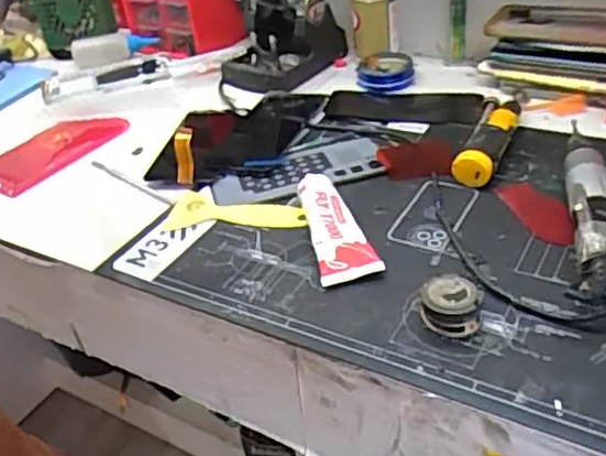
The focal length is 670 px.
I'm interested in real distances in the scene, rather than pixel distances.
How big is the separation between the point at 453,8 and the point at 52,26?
47.9 centimetres

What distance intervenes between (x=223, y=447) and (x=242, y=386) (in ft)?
2.483

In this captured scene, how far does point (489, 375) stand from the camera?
1.331ft

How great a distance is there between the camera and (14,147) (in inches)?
27.05

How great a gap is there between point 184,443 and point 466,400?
959 mm

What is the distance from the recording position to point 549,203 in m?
0.537

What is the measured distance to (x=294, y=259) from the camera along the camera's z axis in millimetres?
508

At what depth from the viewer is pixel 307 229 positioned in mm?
529

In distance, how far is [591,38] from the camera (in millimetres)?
630

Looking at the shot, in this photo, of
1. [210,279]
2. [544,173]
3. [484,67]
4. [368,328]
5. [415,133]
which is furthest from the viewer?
[484,67]

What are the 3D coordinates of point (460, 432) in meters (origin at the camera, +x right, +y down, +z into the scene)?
(0.094, 0.121, 0.404)

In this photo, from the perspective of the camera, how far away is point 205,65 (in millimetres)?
747

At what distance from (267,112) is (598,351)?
507 mm

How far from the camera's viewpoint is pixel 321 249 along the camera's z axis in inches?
19.53

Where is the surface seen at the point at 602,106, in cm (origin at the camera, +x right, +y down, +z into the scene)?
(29.2, -11.9, 65.8)

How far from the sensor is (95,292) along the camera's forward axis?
1.761 feet

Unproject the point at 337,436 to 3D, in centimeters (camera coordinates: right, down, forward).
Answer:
(2.4, 14.7, 47.7)

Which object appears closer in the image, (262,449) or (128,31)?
(128,31)

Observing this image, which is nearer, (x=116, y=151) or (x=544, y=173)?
(x=544, y=173)

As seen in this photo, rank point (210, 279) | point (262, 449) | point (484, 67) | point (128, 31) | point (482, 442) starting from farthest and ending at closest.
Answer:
point (262, 449), point (128, 31), point (484, 67), point (210, 279), point (482, 442)

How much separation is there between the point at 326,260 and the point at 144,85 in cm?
38.1

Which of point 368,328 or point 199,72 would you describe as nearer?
point 368,328

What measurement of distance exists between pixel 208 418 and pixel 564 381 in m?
0.900
